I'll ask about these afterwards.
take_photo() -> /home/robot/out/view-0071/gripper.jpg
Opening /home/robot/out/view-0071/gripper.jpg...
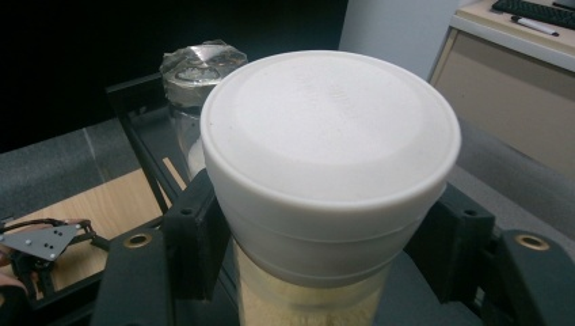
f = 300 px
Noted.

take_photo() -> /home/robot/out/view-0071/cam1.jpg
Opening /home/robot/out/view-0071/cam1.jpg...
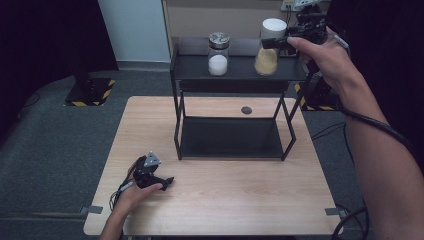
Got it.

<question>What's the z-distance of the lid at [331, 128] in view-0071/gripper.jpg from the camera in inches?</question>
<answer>2.6 inches</answer>
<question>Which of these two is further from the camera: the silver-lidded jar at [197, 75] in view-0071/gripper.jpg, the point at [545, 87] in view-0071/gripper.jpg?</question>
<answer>the point at [545, 87] in view-0071/gripper.jpg</answer>
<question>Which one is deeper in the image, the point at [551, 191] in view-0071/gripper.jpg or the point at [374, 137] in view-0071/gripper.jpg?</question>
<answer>the point at [551, 191] in view-0071/gripper.jpg</answer>
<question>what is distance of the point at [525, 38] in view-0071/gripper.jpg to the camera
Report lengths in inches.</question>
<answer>38.5 inches</answer>
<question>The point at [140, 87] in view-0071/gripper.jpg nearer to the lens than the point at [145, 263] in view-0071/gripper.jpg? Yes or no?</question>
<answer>no</answer>
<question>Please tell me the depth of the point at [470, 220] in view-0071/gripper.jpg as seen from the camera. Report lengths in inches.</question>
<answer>2.8 inches</answer>
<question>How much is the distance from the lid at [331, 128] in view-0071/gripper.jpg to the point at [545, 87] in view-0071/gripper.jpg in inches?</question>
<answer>54.3 inches</answer>
